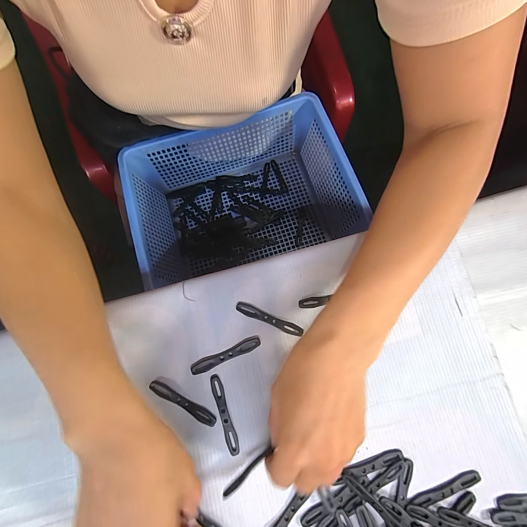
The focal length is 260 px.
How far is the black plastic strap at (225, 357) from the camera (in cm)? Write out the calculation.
Opposite edges: (190, 371), (260, 339)
True span: about 7.3 cm
Apparent span = sqrt((260 - 190)^2 + (371 - 339)^2) = 77 px
Depth = focal length * true span / apparent span = 260 * 7.3 / 77 = 24.6 cm
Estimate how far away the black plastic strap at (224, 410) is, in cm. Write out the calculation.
Opposite edges: (214, 374), (236, 455)
True span: about 7.7 cm
Apparent span = sqrt((236 - 214)^2 + (455 - 374)^2) = 84 px
Depth = focal length * true span / apparent span = 260 * 7.7 / 84 = 23.8 cm
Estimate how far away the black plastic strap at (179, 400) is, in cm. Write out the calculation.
Opposite edges: (151, 382), (215, 423)
True span: about 7.0 cm
Apparent span = sqrt((215 - 151)^2 + (423 - 382)^2) = 76 px
Depth = focal length * true span / apparent span = 260 * 7.0 / 76 = 23.9 cm
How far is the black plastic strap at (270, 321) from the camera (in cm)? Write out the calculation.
Opposite edges: (236, 304), (302, 334)
True span: about 7.1 cm
Apparent span = sqrt((302 - 236)^2 + (334 - 304)^2) = 72 px
Depth = focal length * true span / apparent span = 260 * 7.1 / 72 = 25.6 cm
